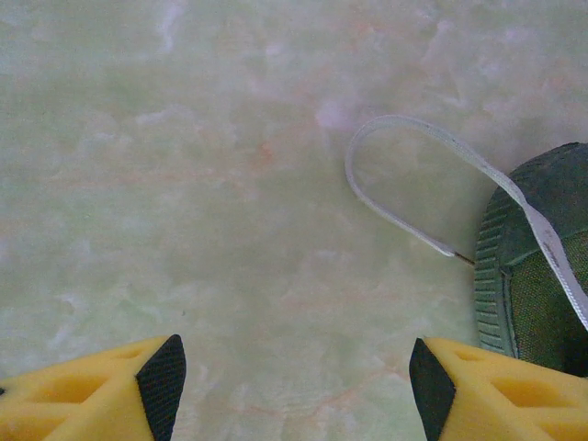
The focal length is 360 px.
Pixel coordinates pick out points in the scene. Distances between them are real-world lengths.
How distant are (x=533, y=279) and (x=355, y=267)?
7.5 cm

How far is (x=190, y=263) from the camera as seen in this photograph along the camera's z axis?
0.171 meters

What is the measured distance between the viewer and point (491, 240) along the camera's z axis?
16.2 centimetres

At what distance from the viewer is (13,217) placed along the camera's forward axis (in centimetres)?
16.7

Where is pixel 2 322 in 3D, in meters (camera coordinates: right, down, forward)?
(-0.130, 0.046, 0.160)

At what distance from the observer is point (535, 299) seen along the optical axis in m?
0.147

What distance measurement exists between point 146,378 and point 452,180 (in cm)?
16.9

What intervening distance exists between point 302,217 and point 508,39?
158mm

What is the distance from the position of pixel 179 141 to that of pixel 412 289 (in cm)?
13.7

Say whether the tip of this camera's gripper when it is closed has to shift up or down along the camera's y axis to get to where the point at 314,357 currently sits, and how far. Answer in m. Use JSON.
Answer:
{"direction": "down", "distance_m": 0.035}

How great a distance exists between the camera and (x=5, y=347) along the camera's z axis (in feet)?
0.519

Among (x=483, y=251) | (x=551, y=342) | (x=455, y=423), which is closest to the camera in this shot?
(x=455, y=423)

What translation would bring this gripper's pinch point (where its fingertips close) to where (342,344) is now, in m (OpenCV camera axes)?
(0.022, 0.029, 0.076)

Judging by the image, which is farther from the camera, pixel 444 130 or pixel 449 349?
pixel 444 130

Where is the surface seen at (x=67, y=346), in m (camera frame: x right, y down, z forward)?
(-0.102, 0.057, 0.160)

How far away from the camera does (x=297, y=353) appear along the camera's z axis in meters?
0.169

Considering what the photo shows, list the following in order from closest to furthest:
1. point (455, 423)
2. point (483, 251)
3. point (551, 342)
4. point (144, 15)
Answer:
point (455, 423) < point (551, 342) < point (483, 251) < point (144, 15)

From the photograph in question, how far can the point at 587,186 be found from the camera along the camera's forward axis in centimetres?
15.2

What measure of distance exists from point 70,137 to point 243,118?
0.084m

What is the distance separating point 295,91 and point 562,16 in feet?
0.546

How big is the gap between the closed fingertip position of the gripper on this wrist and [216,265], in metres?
0.086

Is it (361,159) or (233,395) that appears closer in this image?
(233,395)

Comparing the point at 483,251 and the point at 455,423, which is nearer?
the point at 455,423

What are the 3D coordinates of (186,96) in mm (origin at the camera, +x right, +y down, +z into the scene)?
(-55, -63, 183)

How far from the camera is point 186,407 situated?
0.161 m

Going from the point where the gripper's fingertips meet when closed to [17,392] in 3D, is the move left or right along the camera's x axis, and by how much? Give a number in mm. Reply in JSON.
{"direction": "left", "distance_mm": 50}

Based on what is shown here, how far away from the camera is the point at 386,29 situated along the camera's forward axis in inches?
7.82
